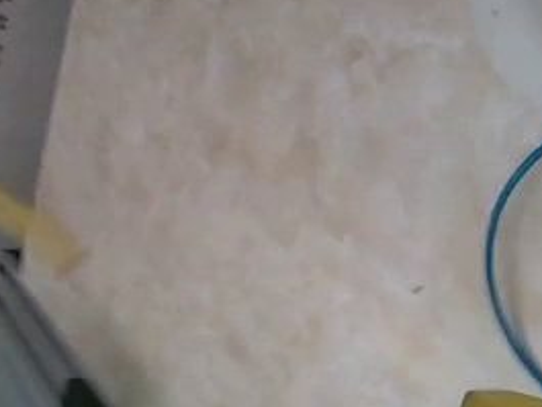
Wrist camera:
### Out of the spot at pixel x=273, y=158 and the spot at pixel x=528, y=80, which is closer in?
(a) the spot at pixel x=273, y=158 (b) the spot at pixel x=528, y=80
b

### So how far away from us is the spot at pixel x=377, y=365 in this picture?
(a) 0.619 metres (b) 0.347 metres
b

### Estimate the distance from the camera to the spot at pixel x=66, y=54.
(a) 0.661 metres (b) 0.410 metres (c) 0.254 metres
a

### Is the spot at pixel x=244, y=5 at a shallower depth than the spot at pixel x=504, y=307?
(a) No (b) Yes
a

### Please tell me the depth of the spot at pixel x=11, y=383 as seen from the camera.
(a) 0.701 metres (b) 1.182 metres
a

